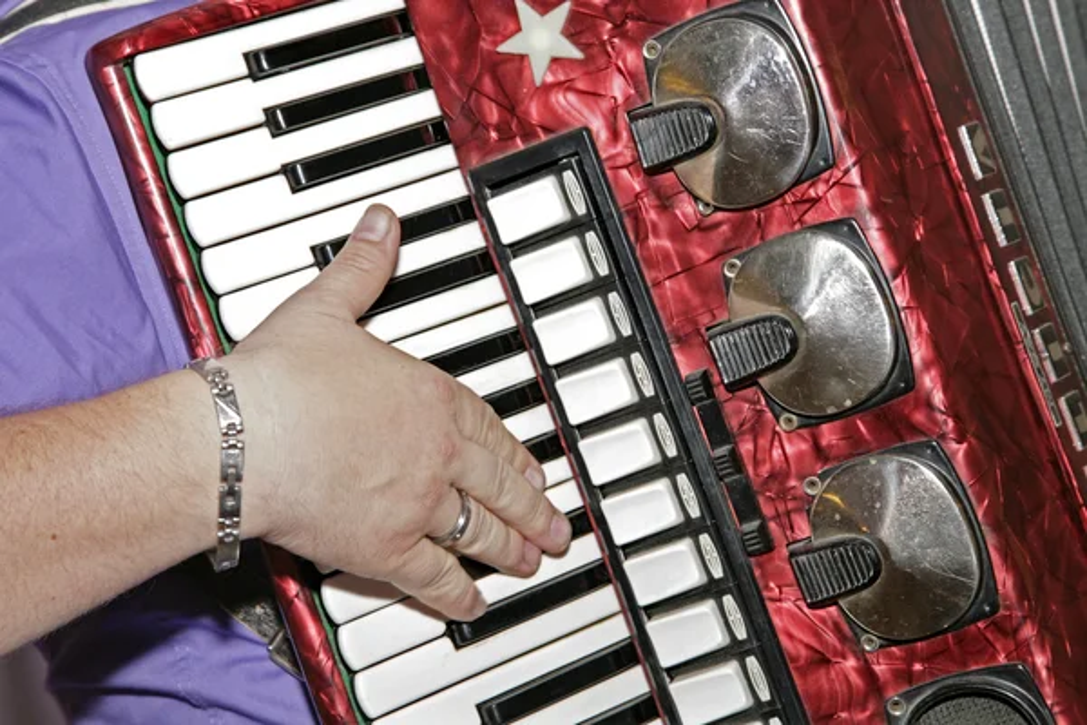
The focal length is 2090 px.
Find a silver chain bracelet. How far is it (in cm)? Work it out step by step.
Location: (225, 463)
Edges: (220, 367), (232, 568)
Span in the image = √((232 − 220)² + (568 − 367)²) = 201 px
Actual span ≈ 7.2 cm
Depth = focal length × actual span ÷ span in the image = 2090 × 7.2 ÷ 201 = 74.9 cm
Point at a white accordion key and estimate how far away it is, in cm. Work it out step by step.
Location: (270, 93)
Edges: (154, 129), (419, 49)
Span in the image = √((419 − 154)² + (129 − 49)²) = 277 px
Actual span ≈ 10.3 cm
Depth = focal length × actual span ÷ span in the image = 2090 × 10.3 ÷ 277 = 77.7 cm
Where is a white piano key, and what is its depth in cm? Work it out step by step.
Location: (296, 258)
Edges: (202, 265), (484, 243)
Span in the image = √((484 − 202)² + (265 − 243)²) = 283 px
Actual span ≈ 10.6 cm
Depth = focal length × actual span ÷ span in the image = 2090 × 10.6 ÷ 283 = 78.3 cm
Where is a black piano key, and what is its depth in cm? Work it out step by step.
Location: (406, 229)
Edges: (314, 256), (473, 209)
Span in the image = √((473 − 314)² + (256 − 209)²) = 166 px
Actual span ≈ 6.3 cm
Depth = focal length × actual span ÷ span in the image = 2090 × 6.3 ÷ 166 = 79.3 cm
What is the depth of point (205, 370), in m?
0.755
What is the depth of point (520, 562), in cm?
79.8
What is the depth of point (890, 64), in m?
0.766
